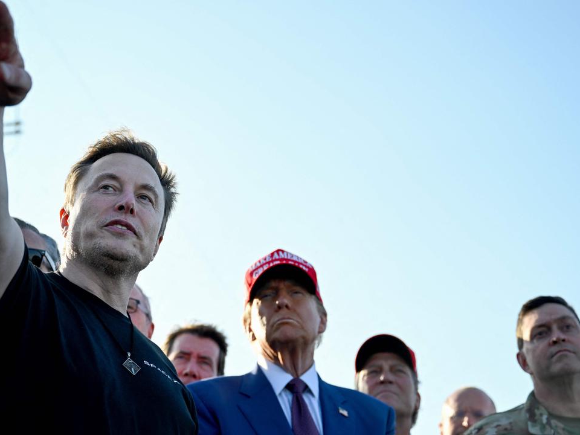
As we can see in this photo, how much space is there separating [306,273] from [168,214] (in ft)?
4.90

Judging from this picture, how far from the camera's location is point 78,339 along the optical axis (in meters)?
2.52

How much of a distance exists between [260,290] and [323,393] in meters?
0.73

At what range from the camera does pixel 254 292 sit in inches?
195

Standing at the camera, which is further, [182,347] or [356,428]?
[182,347]

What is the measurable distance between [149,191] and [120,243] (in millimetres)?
340

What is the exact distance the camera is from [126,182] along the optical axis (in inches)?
126

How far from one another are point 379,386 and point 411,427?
443 millimetres

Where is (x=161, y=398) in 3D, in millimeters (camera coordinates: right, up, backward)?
(-417, -585, -2726)

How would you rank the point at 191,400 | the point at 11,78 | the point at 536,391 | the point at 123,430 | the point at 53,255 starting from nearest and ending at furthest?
the point at 11,78, the point at 123,430, the point at 191,400, the point at 53,255, the point at 536,391

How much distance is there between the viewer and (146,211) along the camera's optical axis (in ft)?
10.4

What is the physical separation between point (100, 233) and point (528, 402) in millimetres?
3356

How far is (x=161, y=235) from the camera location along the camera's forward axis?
11.8 feet

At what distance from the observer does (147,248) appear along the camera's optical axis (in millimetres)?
3105

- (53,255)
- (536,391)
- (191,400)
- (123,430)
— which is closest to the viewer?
(123,430)

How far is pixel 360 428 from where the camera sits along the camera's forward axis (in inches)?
175

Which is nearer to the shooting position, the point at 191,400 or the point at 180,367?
the point at 191,400

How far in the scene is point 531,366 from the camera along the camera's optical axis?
17.9 feet

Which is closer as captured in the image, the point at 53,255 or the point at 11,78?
the point at 11,78

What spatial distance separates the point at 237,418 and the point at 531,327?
7.22 feet

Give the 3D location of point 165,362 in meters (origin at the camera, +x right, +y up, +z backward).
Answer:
(-0.45, -0.52, -3.03)

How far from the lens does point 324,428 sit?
433 cm

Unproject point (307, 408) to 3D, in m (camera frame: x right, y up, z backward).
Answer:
(0.09, -0.99, -4.42)
